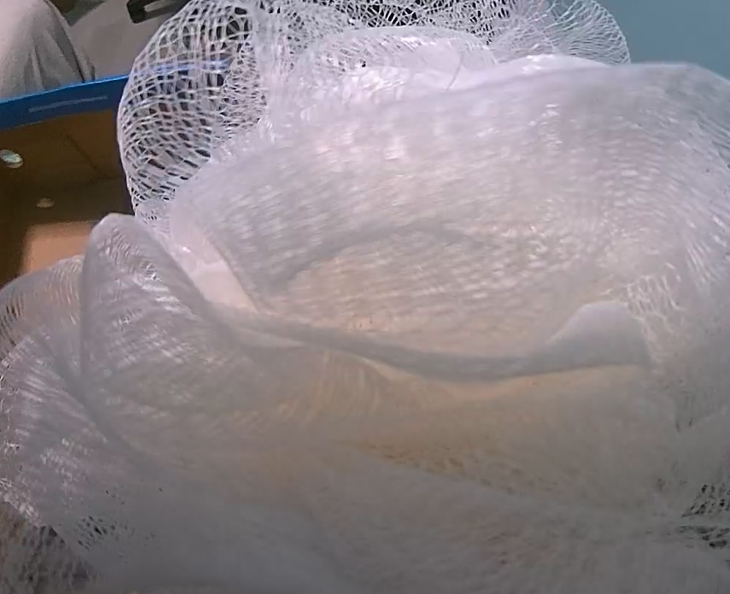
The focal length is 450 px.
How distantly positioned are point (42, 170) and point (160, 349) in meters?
0.281

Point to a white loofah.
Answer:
(417, 314)

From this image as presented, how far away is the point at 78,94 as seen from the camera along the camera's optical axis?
205mm

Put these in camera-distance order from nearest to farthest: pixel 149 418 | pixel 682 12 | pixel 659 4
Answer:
pixel 149 418 → pixel 682 12 → pixel 659 4

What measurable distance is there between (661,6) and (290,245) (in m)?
0.735

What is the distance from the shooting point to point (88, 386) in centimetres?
10.1

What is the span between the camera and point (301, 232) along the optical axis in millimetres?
118

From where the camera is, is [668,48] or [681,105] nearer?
[681,105]

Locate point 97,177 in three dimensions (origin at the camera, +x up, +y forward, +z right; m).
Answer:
(0.087, 0.297, -0.211)

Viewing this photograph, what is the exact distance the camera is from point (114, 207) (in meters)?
0.301

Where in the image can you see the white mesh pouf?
(432, 351)

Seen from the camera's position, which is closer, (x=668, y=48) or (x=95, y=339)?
(x=95, y=339)

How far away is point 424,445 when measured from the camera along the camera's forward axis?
8.9 centimetres

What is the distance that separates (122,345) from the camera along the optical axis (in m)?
0.105

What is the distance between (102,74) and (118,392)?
1427 mm

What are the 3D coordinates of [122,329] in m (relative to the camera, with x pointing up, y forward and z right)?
(-0.010, 0.107, -0.064)

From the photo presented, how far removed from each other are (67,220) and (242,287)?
272 millimetres

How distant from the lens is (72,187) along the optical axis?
299 mm

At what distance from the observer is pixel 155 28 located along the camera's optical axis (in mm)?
1146
